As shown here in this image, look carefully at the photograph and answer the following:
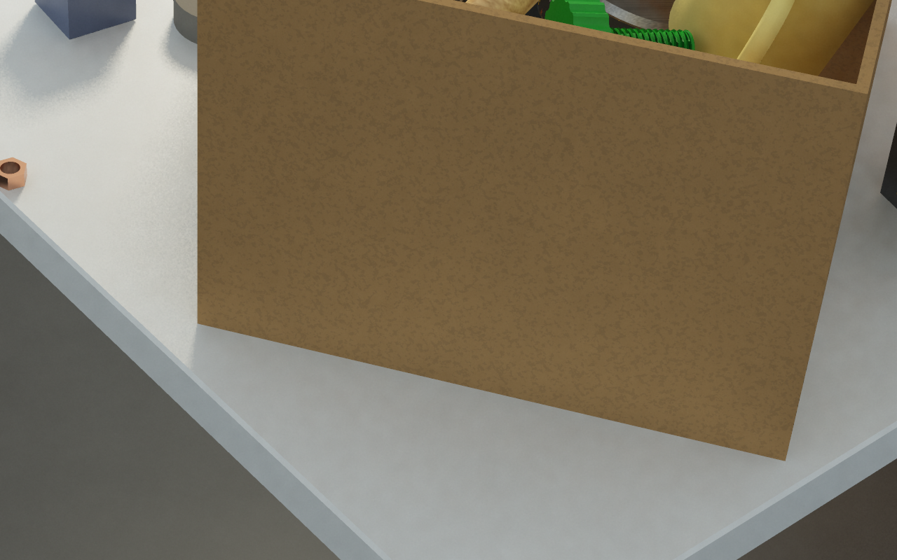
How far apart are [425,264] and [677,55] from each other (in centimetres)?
18.0

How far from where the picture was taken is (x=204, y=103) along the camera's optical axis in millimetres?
1121

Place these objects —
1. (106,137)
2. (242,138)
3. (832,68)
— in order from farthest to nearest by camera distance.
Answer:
(832,68), (106,137), (242,138)

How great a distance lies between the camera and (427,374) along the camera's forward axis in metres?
1.19

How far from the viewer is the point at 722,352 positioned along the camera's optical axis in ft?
3.71

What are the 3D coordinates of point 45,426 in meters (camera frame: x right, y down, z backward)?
(-0.338, 0.123, -2.018)

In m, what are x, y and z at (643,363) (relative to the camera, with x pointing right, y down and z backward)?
(0.093, 0.040, -1.150)

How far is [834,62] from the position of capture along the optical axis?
1418 millimetres

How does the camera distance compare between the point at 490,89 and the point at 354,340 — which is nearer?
the point at 490,89

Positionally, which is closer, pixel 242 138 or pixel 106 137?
pixel 242 138

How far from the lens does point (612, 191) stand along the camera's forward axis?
3.576 ft

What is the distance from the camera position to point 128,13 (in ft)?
4.60

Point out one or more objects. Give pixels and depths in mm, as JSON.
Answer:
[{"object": "nut", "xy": [12, 173], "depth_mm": 1278}]

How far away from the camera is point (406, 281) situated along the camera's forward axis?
115.7cm

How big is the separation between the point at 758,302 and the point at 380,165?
185mm

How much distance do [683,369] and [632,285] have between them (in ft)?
0.17

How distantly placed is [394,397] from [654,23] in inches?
9.71

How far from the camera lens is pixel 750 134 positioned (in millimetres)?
1050
